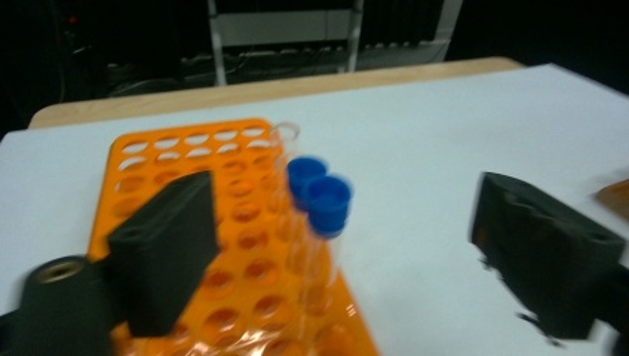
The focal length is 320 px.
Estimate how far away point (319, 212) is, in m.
0.106
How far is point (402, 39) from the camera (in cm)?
239.4
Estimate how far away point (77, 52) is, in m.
1.382
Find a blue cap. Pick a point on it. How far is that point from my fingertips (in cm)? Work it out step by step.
Where the fingertips would meet: at (344, 197), depth ≈ 11.2 cm
Blue cap: at (327, 195), depth ≈ 11.0 cm
Ahead = object depth - fingertip depth = 11.0 - 11.2 = -0.2 cm
Right of the fingertips ≈ -0.6 cm
Down from the fingertips ≈ -0.1 cm
Straight-line distance = sqrt(ahead^2 + right^2 + down^2) = sqrt((-0.2)^2 + (-0.6)^2 + (-0.1)^2) = 0.6 cm
